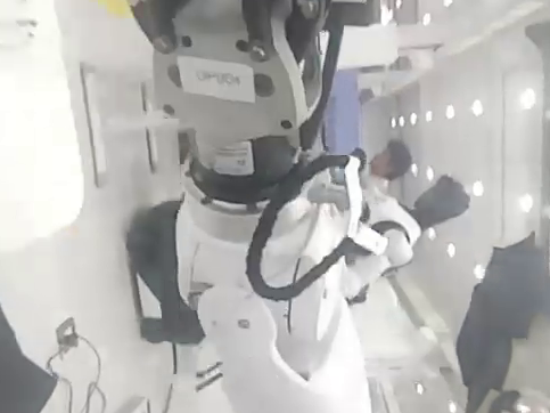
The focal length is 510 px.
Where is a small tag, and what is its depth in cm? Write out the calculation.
Pixel: (222, 80)
Opposite edges: (180, 73), (254, 85)
Size in pixels = sqrt((254 - 180)^2 + (85 - 73)^2) = 75 px
Physical size: about 3.3 cm
Distance = focal length * physical size / size in pixels = 510 * 3.3 / 75 = 22.4 cm
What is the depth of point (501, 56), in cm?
629.2
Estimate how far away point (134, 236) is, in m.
2.295
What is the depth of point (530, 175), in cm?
606.9
